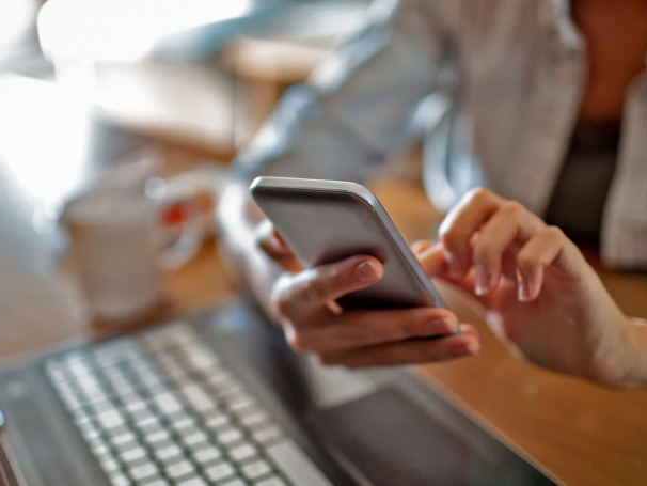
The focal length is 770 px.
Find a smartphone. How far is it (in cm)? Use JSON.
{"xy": [345, 235], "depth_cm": 36.0}
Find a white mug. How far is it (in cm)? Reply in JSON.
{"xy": [129, 245], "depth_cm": 60.4}
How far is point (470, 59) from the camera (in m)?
0.767
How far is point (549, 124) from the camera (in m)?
0.729
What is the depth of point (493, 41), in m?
0.739
